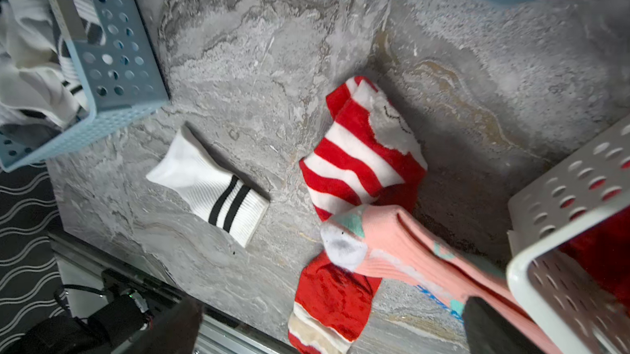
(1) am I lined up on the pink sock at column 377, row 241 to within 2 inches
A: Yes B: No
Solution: A
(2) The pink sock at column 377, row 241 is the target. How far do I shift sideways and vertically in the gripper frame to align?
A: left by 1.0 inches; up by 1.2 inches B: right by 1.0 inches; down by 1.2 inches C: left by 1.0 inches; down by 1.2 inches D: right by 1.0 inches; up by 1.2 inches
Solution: B
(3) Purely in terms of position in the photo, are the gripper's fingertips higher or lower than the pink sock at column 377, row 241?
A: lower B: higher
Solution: A
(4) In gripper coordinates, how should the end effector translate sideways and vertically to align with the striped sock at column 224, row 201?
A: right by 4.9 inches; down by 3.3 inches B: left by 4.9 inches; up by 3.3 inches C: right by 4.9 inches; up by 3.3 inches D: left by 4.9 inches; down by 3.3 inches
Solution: D
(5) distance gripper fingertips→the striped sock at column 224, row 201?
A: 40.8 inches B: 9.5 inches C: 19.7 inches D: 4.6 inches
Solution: B
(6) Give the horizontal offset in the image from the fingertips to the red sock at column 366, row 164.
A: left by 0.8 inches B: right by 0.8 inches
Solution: B
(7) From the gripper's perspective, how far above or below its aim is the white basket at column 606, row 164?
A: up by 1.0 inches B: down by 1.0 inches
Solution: A
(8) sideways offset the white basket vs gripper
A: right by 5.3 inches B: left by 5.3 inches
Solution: A
